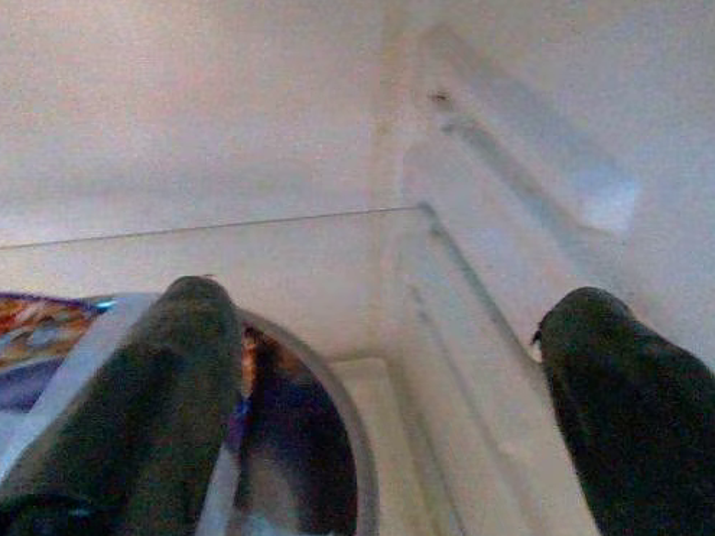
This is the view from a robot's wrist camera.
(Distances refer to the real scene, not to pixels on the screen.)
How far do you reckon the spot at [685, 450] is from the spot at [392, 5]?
~0.240 m
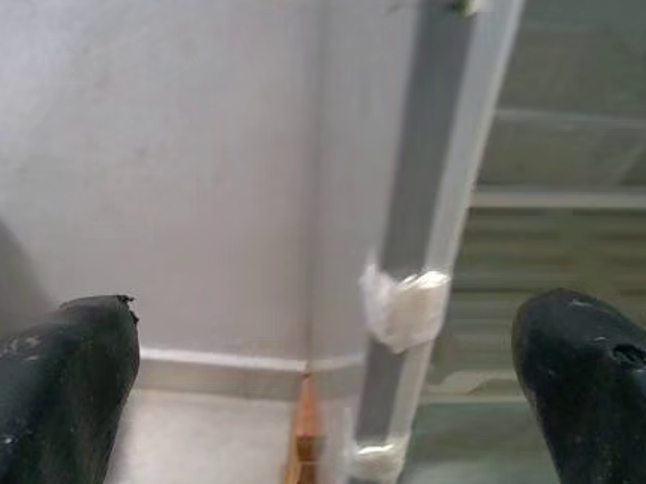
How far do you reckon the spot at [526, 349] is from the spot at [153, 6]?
~0.633 m
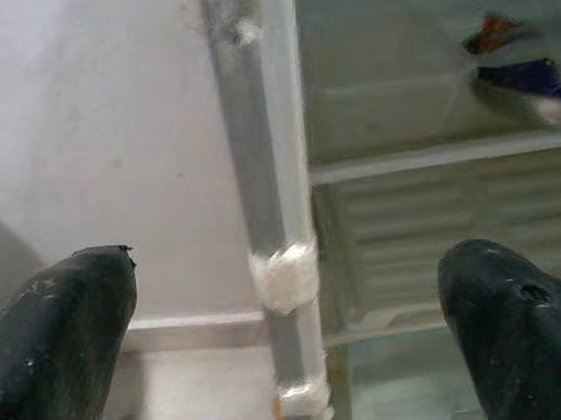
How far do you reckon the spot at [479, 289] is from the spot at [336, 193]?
~0.474 m
